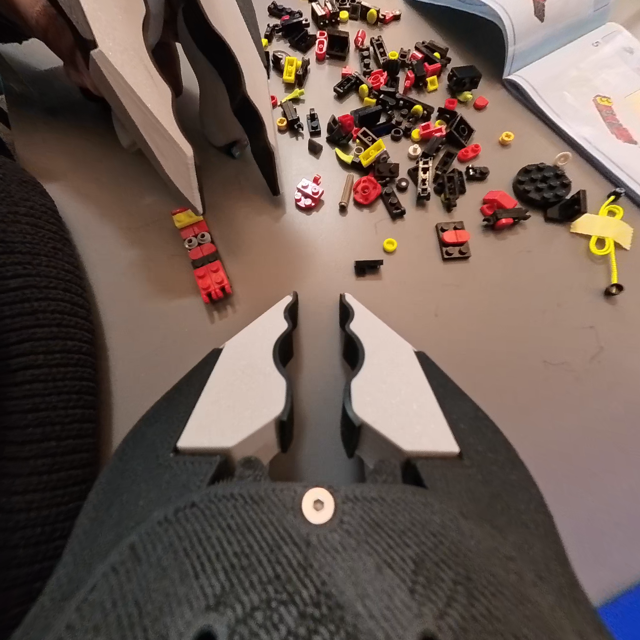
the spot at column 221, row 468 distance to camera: 6.1 cm
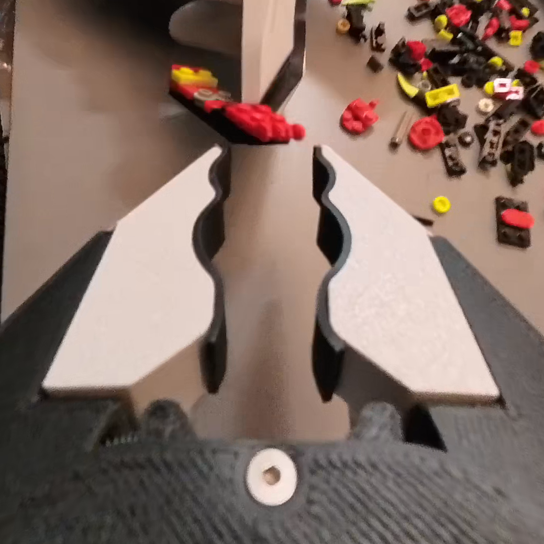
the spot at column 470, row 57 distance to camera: 23.2 cm
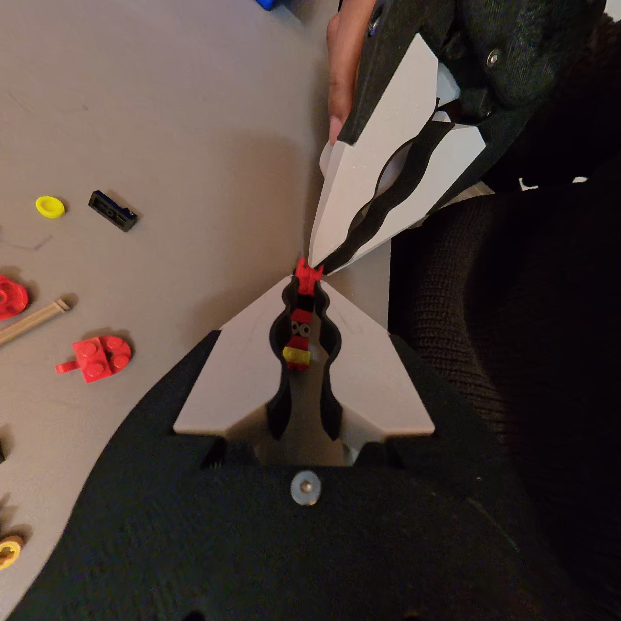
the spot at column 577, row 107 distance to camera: 22.4 cm
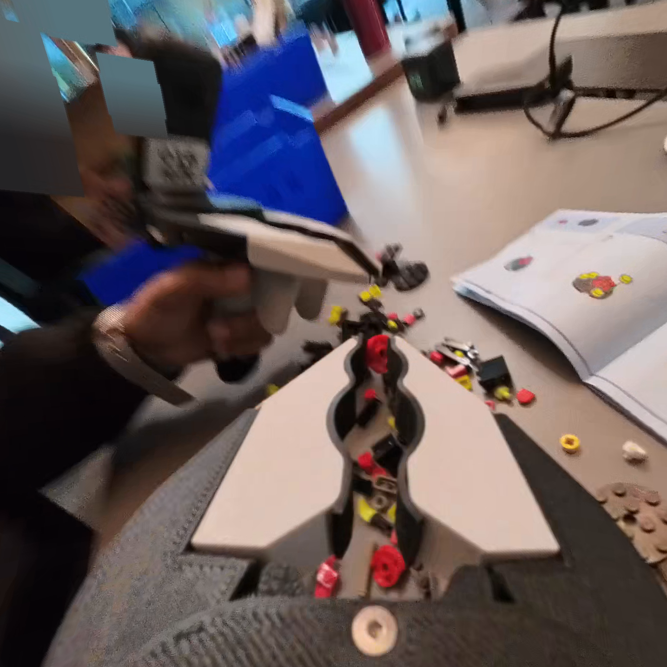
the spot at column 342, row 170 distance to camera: 57.1 cm
